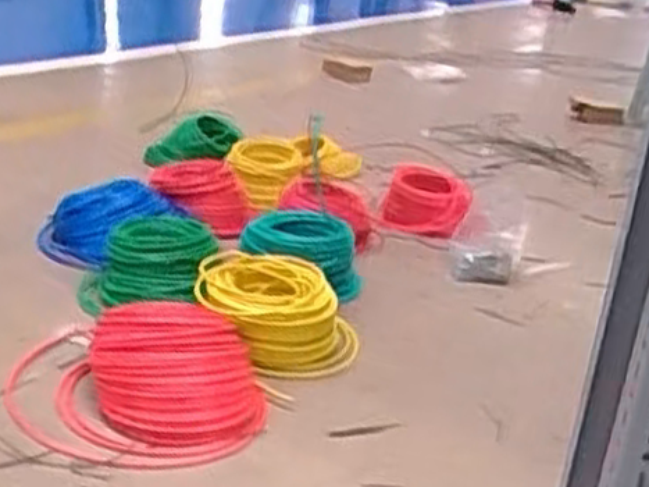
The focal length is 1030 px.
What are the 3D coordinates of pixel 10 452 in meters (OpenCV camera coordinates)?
(-0.409, 0.272, 1.313)

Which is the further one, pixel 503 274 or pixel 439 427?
pixel 503 274

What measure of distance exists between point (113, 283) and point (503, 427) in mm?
721

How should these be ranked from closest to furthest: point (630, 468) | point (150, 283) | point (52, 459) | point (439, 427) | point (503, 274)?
1. point (630, 468)
2. point (52, 459)
3. point (439, 427)
4. point (150, 283)
5. point (503, 274)

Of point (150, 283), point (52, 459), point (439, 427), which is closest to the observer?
point (52, 459)

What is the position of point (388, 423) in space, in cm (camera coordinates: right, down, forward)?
(9.3, 26.4, 150.2)

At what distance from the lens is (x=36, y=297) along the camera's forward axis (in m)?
1.816

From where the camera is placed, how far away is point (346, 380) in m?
1.616

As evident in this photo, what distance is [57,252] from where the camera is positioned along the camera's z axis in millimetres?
1886

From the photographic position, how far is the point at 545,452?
4.753 feet

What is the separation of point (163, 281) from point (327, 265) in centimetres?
28.9

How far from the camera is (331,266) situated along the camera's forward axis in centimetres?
181.8

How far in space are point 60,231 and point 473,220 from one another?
82.7 centimetres

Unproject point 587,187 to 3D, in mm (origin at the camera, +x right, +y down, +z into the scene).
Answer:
(679, -143, 2722)

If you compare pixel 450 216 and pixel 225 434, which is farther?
pixel 450 216

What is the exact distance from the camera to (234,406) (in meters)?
1.422

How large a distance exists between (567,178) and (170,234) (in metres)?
1.327

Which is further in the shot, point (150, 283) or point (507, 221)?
point (507, 221)

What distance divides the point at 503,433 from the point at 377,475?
0.843 feet

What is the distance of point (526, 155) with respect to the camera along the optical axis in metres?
2.875

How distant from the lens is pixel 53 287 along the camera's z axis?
1.834 meters

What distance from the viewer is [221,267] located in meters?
1.634

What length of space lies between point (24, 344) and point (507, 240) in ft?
3.073
